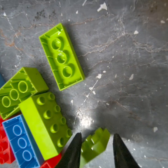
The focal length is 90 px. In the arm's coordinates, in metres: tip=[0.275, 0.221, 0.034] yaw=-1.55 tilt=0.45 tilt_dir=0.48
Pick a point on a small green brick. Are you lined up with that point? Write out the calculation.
Small green brick: pixel (95, 145)
Where the gripper would land: (98, 132)
Error right in the picture ≈ -0.002 m
Error up in the picture ≈ -0.007 m
Picture right, in the arm's axes = (cos(yaw), sin(yaw)) = (cos(-1.55), sin(-1.55)) = (0.021, -1.000)
Picture up, in the arm's axes = (-sin(yaw), cos(yaw)) = (1.000, 0.021)
Move = error right × picture right + error up × picture up = -0.002 × (0.021, -1.000) + (-0.007) × (1.000, 0.021) = (-0.007, 0.002) m
New position = tip + move = (0.275, 0.221) + (-0.007, 0.002) = (0.268, 0.223) m
Distance to move = √((-0.007)² + 0.002²) = 0.007 m
Lined up (within 0.02 m)? 0.007 < 0.02, so yes
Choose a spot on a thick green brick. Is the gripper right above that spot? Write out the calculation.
Thick green brick: pixel (44, 125)
Where the gripper would land: (98, 132)
Error right in the picture ≈ -0.055 m
Error up in the picture ≈ 0.010 m
Picture right, in the arm's axes = (cos(yaw), sin(yaw)) = (cos(-1.55), sin(-1.55)) = (0.021, -1.000)
Picture up, in the arm's axes = (-sin(yaw), cos(yaw)) = (1.000, 0.021)
Move = error right × picture right + error up × picture up = -0.055 × (0.021, -1.000) + 0.010 × (1.000, 0.021) = (0.009, 0.055) m
New position = tip + move = (0.275, 0.221) + (0.009, 0.055) = (0.284, 0.276) m
Distance to move = √(0.009² + 0.055²) = 0.056 m
Lined up (within 0.02 m)? 0.056 ≥ 0.02, so no
